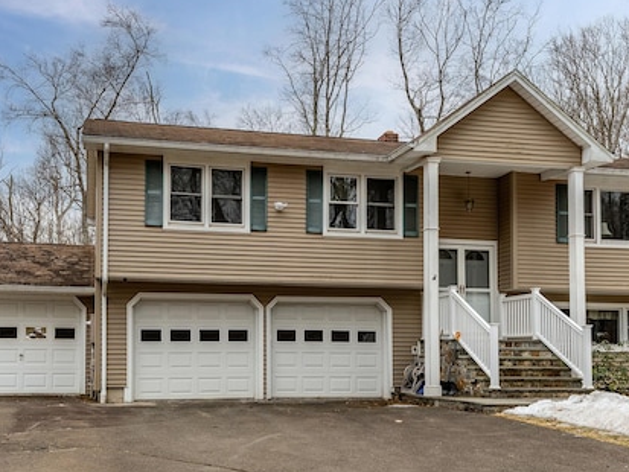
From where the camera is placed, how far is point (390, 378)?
16254 mm

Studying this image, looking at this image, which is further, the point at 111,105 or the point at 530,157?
the point at 111,105

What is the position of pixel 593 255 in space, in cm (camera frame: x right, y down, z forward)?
(598, 41, 1666)

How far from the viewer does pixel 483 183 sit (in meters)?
17.1

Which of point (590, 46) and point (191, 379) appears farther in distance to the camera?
point (590, 46)

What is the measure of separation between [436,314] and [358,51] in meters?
17.2

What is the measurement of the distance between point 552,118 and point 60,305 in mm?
11278

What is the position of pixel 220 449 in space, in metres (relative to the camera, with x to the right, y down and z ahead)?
(-1.10, 2.48, 9.02)

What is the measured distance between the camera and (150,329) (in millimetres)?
15493

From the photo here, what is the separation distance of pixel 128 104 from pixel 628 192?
2063 centimetres

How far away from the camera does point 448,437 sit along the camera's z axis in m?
10.0

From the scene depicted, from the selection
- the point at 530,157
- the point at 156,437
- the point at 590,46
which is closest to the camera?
the point at 156,437

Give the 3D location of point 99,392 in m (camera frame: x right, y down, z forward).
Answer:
(-4.17, 3.04, 15.17)

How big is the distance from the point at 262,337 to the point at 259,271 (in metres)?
1.57

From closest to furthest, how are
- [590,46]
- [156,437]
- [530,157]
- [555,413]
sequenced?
[156,437], [555,413], [530,157], [590,46]

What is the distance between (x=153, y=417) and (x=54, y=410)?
7.21 feet

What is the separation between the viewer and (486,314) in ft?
55.1

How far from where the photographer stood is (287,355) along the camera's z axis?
16.1 m

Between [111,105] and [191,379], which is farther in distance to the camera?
[111,105]

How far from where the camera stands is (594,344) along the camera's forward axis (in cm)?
1604

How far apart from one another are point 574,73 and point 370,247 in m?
18.0

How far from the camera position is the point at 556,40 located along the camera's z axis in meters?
30.9

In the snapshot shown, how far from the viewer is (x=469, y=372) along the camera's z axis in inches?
566
